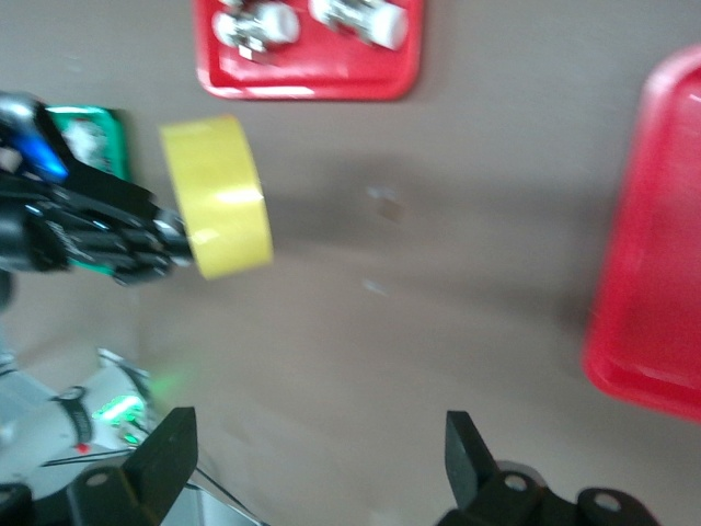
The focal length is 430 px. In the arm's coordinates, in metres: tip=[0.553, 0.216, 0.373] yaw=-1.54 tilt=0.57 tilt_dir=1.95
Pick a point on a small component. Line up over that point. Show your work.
Small component: at (378, 21)
Where the gripper would land: (514, 231)
Error right in the image ≈ -0.147 m
Error up in the image ≈ 0.219 m
Image right, in the arm's axes = (cos(yaw), sin(yaw)) = (cos(-1.54), sin(-1.54)) = (0.031, -1.000)
Image up, in the arm's axes = (-sin(yaw), cos(yaw)) = (1.000, 0.031)
Move = error right × image right + error up × image up = -0.147 × (0.031, -1.000) + 0.219 × (1.000, 0.031) = (0.214, 0.154) m
New position = tip + move = (0.553, 0.216) + (0.214, 0.154) = (0.767, 0.370) m
Distance to move = √(0.214² + 0.154²) = 0.264 m
Lined up before the move (within 0.02 m)? 0.264 ≥ 0.02, so no
